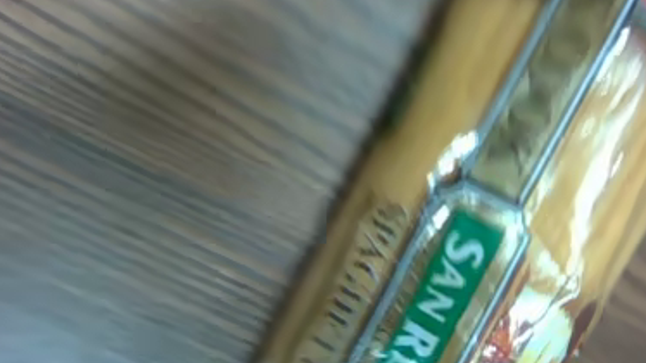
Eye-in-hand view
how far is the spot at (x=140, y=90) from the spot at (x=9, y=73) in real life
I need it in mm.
33 millimeters
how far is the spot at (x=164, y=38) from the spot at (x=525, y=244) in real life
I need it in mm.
107 millimeters
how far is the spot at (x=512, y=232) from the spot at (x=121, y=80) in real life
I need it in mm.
108 millimeters
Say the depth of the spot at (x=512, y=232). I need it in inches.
5.2 inches
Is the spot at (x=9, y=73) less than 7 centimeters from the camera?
no
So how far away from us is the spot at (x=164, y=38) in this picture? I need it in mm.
152 millimeters
